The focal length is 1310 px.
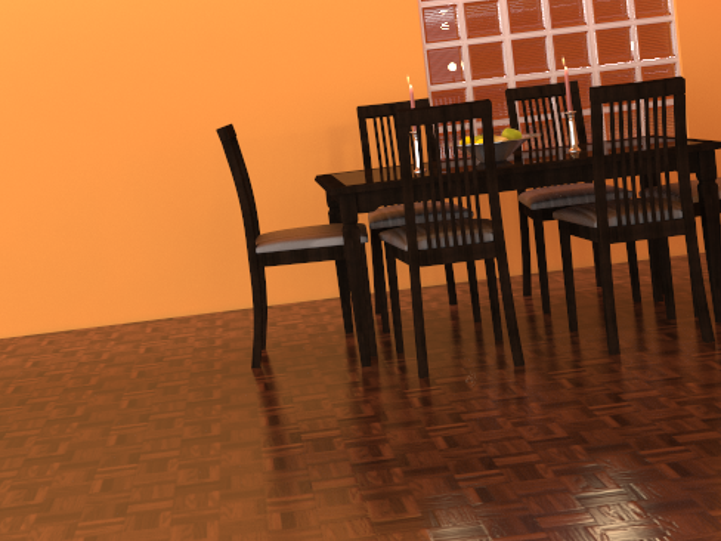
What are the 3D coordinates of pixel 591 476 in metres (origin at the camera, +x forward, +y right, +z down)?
(2.89, 0.49, 0.44)

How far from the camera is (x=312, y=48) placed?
5414 millimetres

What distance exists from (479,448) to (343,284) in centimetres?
163

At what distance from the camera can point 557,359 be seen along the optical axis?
4.01 meters

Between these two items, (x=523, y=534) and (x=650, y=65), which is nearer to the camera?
(x=523, y=534)

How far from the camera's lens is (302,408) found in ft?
12.3

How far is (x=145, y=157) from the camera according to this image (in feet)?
17.7

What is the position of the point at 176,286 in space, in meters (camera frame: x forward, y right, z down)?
(5.49, -0.77, 0.06)

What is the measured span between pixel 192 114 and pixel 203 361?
1.30m

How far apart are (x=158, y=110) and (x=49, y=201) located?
0.59 m

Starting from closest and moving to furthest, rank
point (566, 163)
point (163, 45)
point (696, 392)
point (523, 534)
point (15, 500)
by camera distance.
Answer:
point (523, 534), point (15, 500), point (696, 392), point (566, 163), point (163, 45)

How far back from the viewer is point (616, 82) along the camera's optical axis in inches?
220

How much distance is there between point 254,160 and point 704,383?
2437 mm

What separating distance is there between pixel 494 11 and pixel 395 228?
162 centimetres

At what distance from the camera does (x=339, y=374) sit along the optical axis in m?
4.12

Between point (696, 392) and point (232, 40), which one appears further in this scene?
point (232, 40)

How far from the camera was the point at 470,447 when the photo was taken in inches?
126

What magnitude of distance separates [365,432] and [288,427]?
0.24 metres

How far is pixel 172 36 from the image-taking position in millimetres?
5349

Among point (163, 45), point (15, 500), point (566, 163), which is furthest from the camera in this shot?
point (163, 45)

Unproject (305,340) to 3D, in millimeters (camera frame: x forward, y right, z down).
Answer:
(4708, -199, 248)

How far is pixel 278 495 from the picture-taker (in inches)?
117

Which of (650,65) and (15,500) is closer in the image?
(15,500)
